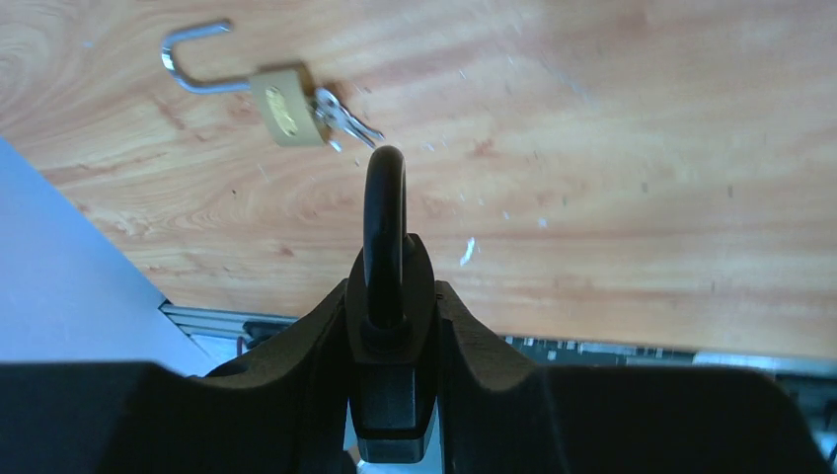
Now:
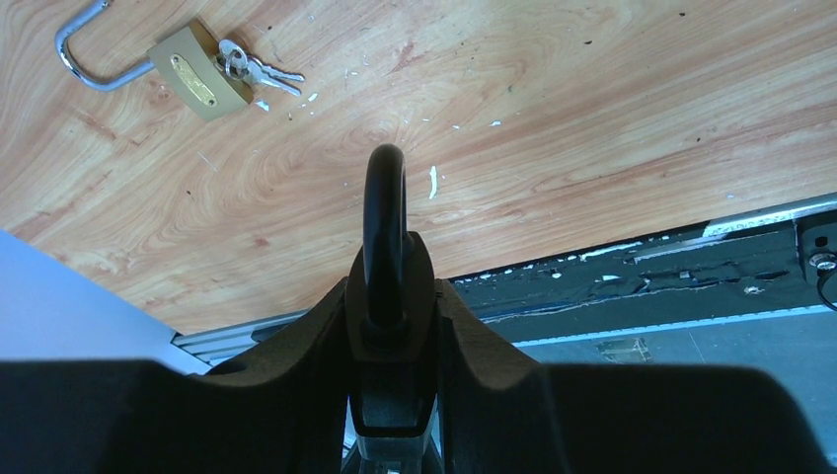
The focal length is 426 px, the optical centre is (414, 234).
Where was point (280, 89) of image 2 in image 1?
[358, 139]
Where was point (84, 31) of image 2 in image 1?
[195, 41]
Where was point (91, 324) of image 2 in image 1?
[90, 275]
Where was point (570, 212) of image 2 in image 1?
[582, 309]
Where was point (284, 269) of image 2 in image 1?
[299, 279]
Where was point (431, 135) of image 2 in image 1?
[481, 215]
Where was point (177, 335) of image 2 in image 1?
[166, 302]
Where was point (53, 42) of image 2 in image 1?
[160, 40]
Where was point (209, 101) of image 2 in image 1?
[290, 132]
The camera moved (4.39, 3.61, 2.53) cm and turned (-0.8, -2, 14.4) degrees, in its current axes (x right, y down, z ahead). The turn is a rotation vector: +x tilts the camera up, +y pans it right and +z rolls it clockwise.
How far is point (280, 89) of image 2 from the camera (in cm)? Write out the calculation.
Same point in image 1: (358, 139)
Lens distortion: small
Without the rotation = (358, 139) rotated by (0.8, 2, -14.4) degrees = (350, 148)
Parallax in x = 350 - 280 = 70 px
Pixels from centre = 350 - 414 = -64 px
Depth = (focal length * move right - pixels from centre * move ahead) / parallax = (426 * 4.39 - (-64) * 2.53) / 70 = (1870.14 - (-161.92)) / 70 = 2032.06 / 70 = 29.0 cm
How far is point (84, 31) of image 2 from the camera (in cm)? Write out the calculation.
Same point in image 1: (195, 41)
Lens distortion: small
Without the rotation = (195, 41) rotated by (0.8, 2, -14.4) degrees = (171, 96)
Parallax in x = 171 - 84 = 87 px
Pixels from centre = 171 - 414 = -243 px
Depth = (focal length * move right - pixels from centre * move ahead) / parallax = (426 * 4.39 - (-243) * 2.53) / 87 = (1870.14 - (-614.79)) / 87 = 2484.93 / 87 = 28.6 cm
